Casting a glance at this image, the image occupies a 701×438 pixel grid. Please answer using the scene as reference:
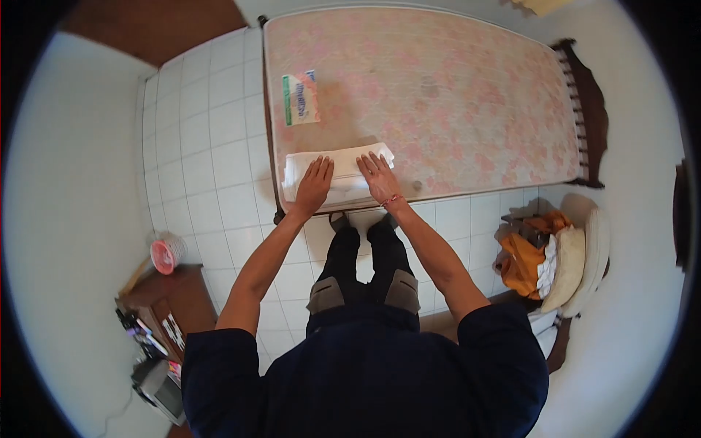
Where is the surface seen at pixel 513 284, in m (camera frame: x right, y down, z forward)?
(1.221, 0.501, 1.268)

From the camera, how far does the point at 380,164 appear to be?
0.61 metres

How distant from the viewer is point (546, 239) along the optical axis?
3.338 ft

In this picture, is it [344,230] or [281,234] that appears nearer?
[281,234]

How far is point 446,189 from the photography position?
3.023ft

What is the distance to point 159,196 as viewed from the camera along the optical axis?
54.98 inches

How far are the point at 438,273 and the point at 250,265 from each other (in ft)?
1.33

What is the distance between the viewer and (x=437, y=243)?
468 millimetres

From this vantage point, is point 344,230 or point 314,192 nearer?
point 314,192

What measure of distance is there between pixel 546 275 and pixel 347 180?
144.4cm

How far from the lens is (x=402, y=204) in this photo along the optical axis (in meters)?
0.57

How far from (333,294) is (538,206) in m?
1.95

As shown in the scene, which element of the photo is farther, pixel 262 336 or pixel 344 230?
pixel 262 336

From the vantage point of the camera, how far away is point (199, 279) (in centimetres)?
150.2

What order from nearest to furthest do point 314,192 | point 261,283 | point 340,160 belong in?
point 261,283
point 314,192
point 340,160

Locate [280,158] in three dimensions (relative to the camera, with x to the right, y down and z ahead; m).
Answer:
(-0.270, -0.235, 0.855)

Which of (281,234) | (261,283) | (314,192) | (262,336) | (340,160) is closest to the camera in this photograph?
(261,283)

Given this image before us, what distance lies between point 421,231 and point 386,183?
0.16 metres

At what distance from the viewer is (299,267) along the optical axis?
1.50 m

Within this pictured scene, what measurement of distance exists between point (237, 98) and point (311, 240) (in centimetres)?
112.0

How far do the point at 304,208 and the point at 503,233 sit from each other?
153.6cm

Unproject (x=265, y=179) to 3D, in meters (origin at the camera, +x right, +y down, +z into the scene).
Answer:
(-0.535, -0.246, 1.394)

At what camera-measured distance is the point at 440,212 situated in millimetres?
1475
